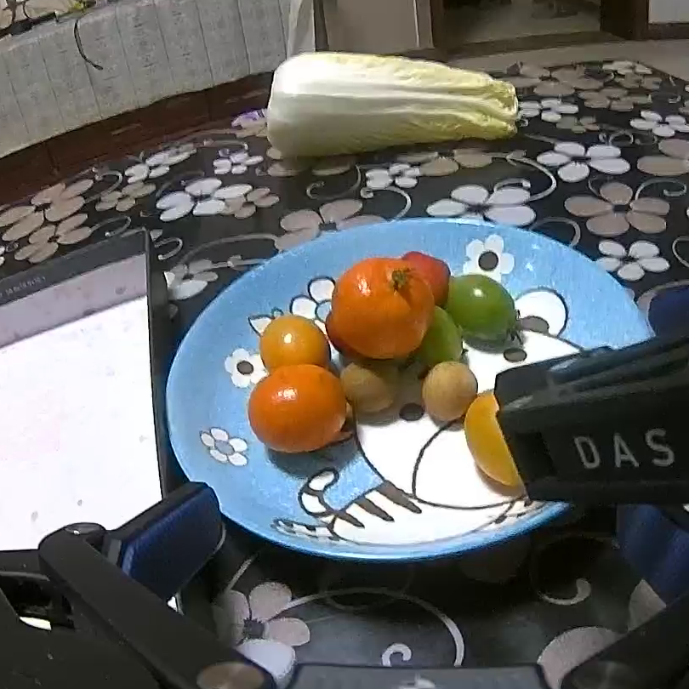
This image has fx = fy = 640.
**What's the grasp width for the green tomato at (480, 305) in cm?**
3.3

